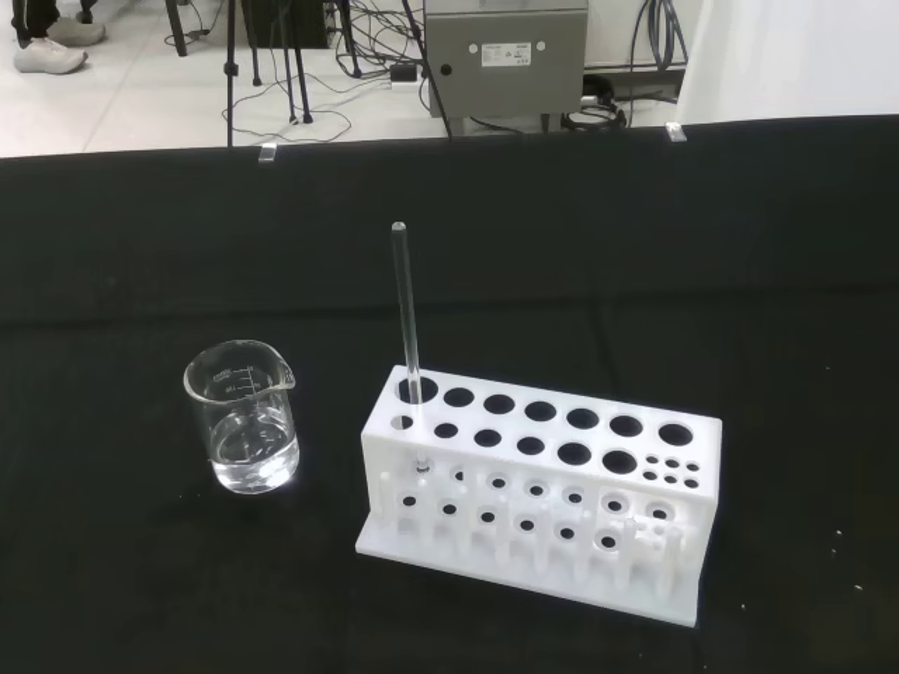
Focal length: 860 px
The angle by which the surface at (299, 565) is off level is 0°.
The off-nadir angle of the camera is 50°.
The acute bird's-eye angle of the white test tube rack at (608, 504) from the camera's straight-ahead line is 74°.
